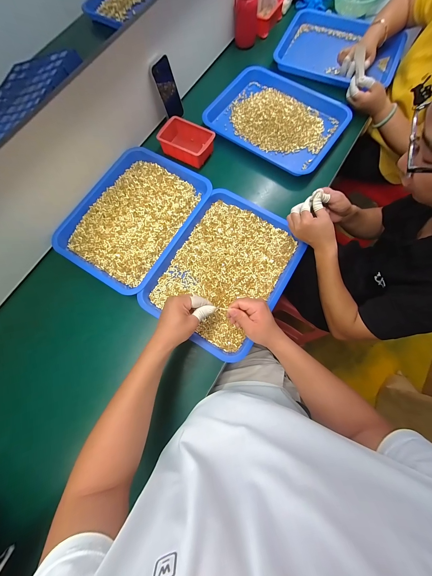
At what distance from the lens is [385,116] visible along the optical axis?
64.2 cm

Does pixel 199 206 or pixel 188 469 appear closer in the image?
pixel 188 469

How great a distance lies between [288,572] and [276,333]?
0.30 metres

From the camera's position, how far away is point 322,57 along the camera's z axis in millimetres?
729

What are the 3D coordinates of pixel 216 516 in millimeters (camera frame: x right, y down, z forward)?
(1, 235, 216)

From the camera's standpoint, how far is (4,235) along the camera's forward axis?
575 millimetres

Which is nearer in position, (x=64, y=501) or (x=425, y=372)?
(x=64, y=501)

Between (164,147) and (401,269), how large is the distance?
0.69m

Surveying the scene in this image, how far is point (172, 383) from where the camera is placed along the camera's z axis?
0.50 meters

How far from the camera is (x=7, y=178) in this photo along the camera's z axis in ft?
1.78

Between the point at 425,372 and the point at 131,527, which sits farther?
the point at 425,372

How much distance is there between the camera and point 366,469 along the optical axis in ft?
0.74

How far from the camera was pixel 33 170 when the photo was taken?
1.897 feet

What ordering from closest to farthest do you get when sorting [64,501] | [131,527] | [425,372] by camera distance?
[131,527] → [64,501] → [425,372]

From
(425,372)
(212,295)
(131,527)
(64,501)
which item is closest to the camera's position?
(131,527)

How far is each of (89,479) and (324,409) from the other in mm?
379

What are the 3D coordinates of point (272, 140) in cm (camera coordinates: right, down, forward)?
(17.1, -44.3, 63.3)

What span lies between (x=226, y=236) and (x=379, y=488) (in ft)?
1.66

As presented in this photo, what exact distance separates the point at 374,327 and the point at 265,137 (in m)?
0.60

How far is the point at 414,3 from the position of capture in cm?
62.8

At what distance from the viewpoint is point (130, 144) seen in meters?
0.68

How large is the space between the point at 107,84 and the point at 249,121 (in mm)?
401

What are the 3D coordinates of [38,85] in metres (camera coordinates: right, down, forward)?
(-0.531, -0.604, 0.628)
